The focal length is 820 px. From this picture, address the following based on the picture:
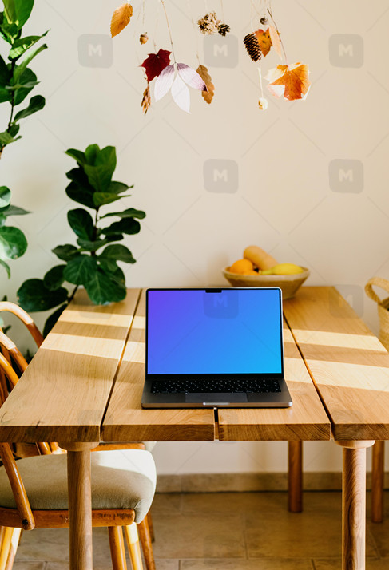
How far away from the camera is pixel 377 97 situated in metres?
2.96

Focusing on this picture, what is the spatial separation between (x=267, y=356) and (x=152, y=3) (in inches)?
60.9

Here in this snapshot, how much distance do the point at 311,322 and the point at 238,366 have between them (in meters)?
0.60

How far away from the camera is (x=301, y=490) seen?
9.67ft

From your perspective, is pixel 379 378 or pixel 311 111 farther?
pixel 311 111

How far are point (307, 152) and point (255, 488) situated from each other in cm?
129

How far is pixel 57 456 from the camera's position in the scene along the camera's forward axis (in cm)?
220

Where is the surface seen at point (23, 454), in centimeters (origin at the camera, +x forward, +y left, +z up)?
(249, 52, -51)

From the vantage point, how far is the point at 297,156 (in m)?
2.99

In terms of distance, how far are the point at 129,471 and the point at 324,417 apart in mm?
646

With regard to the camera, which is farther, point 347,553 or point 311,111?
point 311,111

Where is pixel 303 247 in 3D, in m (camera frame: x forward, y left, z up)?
(3.05, -0.41, 0.14)

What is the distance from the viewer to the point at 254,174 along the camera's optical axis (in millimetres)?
3005

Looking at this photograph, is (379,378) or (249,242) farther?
(249,242)

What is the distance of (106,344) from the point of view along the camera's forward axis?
2.24 meters

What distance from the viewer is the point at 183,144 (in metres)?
2.98

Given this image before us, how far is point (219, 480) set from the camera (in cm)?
315

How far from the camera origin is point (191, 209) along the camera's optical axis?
3.02 m

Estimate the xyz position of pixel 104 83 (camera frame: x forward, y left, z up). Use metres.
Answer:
(2.95, 0.32, 0.72)

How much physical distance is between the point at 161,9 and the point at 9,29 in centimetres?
60

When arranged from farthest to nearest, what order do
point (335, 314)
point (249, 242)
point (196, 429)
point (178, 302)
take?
1. point (249, 242)
2. point (335, 314)
3. point (178, 302)
4. point (196, 429)

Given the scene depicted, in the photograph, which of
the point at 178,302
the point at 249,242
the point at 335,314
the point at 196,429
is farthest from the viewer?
the point at 249,242

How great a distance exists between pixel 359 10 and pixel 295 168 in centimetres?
59
